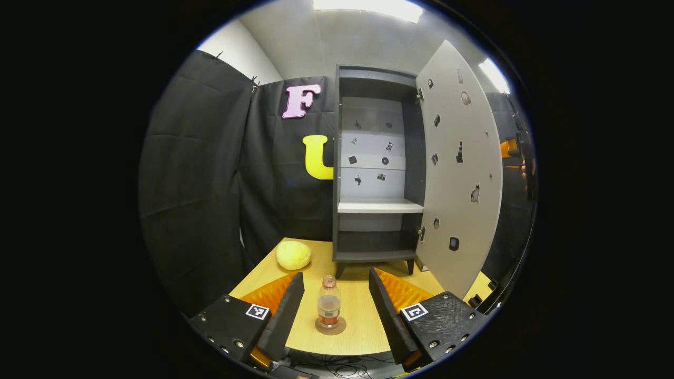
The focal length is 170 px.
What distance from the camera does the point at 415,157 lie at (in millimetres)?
672

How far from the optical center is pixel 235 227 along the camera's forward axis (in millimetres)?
1062

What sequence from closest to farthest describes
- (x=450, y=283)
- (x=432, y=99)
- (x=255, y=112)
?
(x=450, y=283), (x=432, y=99), (x=255, y=112)

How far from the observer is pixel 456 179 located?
0.36 m

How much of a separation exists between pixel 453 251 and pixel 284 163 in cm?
101.6

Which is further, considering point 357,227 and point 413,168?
point 357,227

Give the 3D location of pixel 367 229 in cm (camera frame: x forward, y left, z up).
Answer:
(85.4, -16.7, -22.8)

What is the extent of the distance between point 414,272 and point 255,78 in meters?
2.08

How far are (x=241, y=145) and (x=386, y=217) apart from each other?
3.733ft

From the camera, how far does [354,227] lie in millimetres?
854

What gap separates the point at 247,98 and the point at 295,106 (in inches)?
18.72

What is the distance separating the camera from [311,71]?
1.68m

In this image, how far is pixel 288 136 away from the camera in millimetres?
1019

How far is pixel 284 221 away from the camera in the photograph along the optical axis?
106.6 centimetres

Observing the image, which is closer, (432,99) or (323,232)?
(432,99)

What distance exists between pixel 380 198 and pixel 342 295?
529 millimetres

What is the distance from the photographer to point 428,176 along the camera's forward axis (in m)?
0.54

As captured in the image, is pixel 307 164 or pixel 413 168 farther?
pixel 307 164

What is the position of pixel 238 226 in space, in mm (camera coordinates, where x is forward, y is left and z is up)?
(1092, 739, -299)

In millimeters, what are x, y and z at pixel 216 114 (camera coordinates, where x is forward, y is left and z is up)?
(802, 813, 595)

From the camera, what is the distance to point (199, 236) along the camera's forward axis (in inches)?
28.82

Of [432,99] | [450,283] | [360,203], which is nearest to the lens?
[450,283]

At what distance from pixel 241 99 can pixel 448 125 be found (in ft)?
4.52
